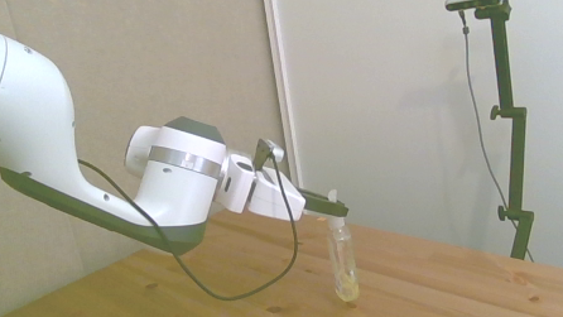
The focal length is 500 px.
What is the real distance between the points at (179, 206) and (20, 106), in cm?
22.1
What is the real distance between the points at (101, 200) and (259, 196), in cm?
21.7
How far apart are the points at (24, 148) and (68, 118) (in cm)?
5.0
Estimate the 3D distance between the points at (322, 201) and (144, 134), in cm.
29.2
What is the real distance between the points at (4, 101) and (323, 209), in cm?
48.3
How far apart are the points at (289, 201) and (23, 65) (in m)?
0.370
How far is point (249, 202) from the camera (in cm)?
70.9
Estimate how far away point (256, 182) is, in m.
0.705
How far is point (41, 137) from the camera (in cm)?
48.5
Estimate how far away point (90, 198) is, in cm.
54.4
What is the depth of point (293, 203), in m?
0.706
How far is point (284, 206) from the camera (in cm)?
70.4
